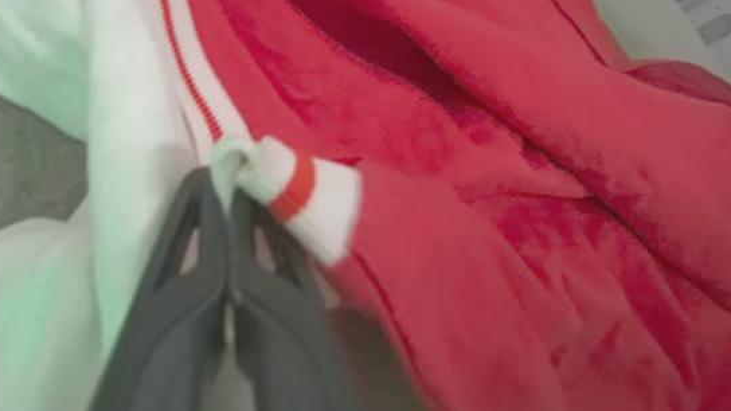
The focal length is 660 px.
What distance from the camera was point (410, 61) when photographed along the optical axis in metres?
0.200

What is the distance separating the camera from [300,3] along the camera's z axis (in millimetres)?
176

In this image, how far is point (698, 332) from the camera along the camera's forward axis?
265 mm

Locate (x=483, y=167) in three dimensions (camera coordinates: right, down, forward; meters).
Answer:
(0.035, -0.012, 0.212)

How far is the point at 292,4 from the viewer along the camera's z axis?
0.174 metres

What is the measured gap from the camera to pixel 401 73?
0.199 m

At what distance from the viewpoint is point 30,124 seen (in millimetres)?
129

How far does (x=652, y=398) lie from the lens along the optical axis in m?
0.248

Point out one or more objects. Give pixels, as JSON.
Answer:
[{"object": "bunched white sleeve", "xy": [12, 16]}]

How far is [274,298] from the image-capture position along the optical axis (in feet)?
0.259
